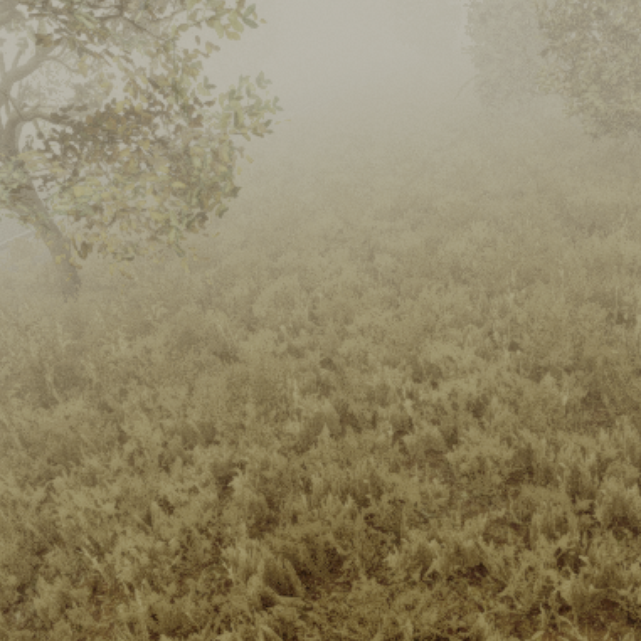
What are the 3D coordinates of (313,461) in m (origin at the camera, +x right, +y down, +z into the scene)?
(-0.07, 1.14, 4.32)

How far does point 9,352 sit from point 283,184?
8.70 m

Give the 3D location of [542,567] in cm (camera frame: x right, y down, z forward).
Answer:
(125, 143, 322)

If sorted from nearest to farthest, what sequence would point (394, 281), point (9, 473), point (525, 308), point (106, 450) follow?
1. point (9, 473)
2. point (106, 450)
3. point (525, 308)
4. point (394, 281)

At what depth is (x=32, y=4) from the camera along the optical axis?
412 cm

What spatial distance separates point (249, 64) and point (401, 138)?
34.0m

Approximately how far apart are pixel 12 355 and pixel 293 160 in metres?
11.1

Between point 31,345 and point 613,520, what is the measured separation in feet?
21.5

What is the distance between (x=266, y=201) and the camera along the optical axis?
43.3 ft

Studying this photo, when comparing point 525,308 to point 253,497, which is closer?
point 253,497

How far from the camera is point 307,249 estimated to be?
30.1 ft

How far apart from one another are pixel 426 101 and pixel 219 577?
20664 mm

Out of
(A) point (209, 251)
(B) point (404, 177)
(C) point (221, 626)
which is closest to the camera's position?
(C) point (221, 626)

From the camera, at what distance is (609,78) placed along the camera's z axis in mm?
9463

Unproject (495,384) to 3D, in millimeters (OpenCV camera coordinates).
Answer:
(1489, 566, 4897)

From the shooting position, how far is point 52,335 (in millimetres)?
6815

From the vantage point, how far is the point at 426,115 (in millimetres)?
18570

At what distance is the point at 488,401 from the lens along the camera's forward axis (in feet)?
16.8

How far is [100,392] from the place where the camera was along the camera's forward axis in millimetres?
6138

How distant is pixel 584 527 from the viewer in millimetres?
3748

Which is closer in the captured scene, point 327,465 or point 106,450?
point 327,465

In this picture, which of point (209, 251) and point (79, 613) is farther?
point (209, 251)

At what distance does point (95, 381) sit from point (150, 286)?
2.89m
